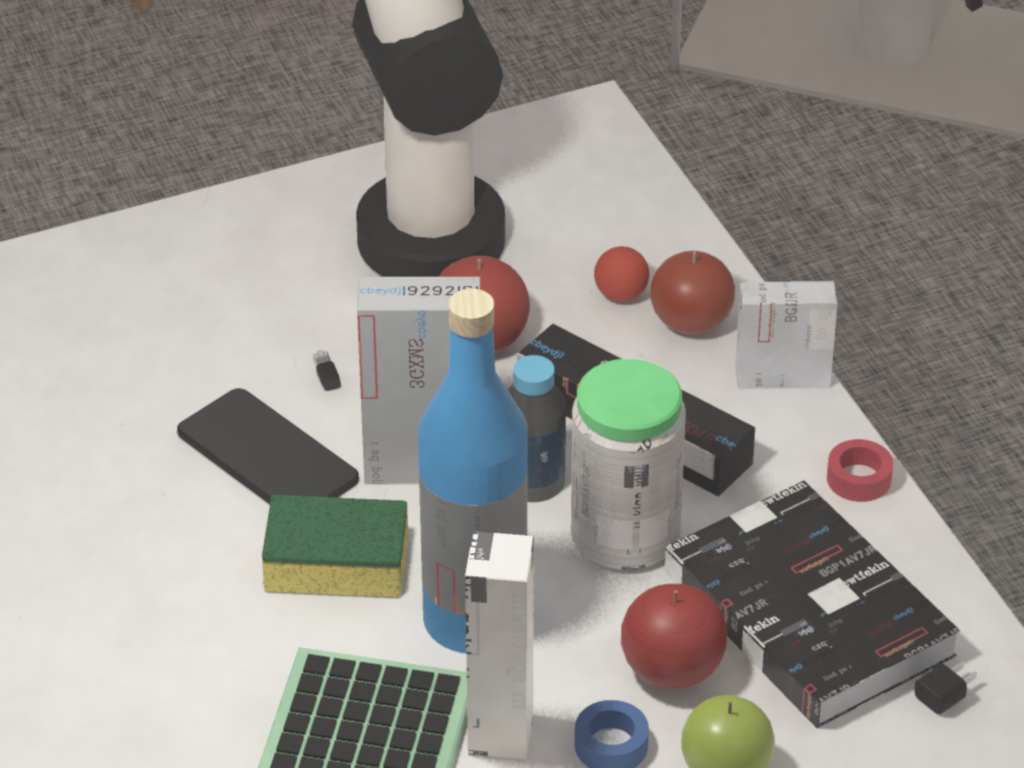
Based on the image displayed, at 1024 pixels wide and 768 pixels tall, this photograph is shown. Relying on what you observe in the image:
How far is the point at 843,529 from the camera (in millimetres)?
2443

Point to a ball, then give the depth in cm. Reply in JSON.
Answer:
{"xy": [621, 273], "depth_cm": 264.3}

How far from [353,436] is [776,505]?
336mm

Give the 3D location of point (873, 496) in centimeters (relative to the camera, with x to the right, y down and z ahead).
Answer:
(27.2, 8.5, 250.1)

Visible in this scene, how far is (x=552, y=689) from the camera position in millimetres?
2362

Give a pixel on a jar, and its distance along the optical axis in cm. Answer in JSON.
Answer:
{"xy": [627, 463], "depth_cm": 237.0}

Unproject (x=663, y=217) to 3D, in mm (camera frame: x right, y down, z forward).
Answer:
(126, -138, 2753)

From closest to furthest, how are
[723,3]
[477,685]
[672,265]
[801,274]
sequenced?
[477,685] < [672,265] < [801,274] < [723,3]

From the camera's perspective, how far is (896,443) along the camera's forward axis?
11.837ft

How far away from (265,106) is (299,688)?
1805 mm

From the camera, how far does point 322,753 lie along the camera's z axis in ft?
7.531

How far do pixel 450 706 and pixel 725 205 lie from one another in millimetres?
1667

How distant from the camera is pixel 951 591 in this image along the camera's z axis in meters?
2.434

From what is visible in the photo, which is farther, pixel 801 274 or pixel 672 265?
pixel 801 274

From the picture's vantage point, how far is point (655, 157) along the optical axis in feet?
9.225

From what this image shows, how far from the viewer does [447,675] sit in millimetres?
2350

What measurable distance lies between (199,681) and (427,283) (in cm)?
33.2

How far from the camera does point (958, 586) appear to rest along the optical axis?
7.997ft

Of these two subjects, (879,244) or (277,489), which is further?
(879,244)
